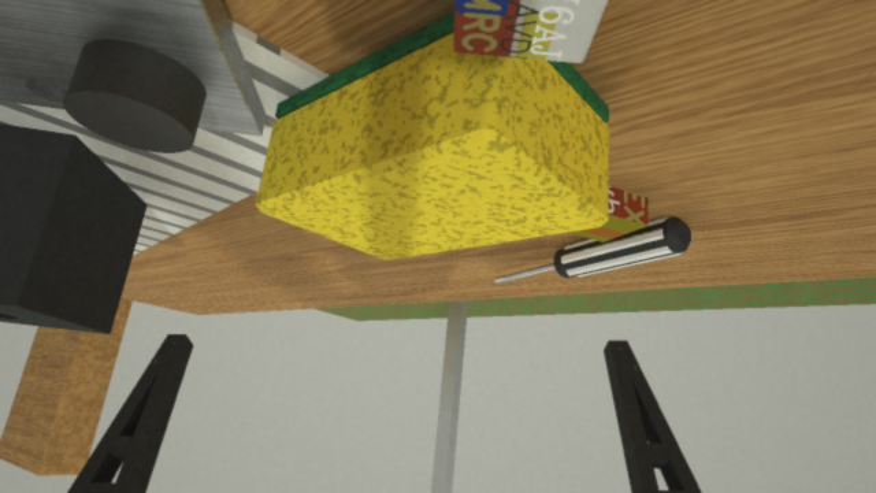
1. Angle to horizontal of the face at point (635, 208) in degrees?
90°
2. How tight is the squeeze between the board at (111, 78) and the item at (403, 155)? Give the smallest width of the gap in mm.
6 mm
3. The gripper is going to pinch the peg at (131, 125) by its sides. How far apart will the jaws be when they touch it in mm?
34 mm
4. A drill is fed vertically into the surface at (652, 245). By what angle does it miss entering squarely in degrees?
52°
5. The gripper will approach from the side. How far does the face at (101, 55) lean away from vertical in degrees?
0°
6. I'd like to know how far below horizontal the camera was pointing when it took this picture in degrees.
18°
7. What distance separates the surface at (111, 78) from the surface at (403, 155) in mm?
83 mm
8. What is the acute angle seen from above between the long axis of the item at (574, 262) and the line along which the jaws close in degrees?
59°
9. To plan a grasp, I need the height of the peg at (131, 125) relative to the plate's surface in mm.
17 mm
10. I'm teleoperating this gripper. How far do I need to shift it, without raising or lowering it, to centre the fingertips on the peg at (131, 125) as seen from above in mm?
86 mm
